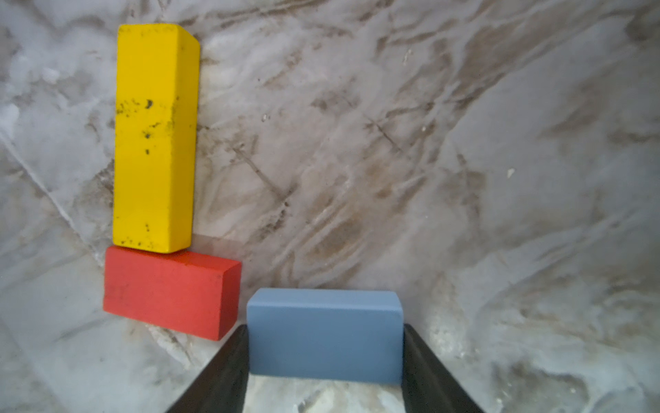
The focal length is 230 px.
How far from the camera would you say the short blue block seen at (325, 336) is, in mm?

About 87 mm from the camera.

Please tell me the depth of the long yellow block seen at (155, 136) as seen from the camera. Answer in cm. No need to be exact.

10 cm, roughly.

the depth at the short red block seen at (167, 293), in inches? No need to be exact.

Looks like 4 in.

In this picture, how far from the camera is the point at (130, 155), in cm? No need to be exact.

Depth: 10 cm.

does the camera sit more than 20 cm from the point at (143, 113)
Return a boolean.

False

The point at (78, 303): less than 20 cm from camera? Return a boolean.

True

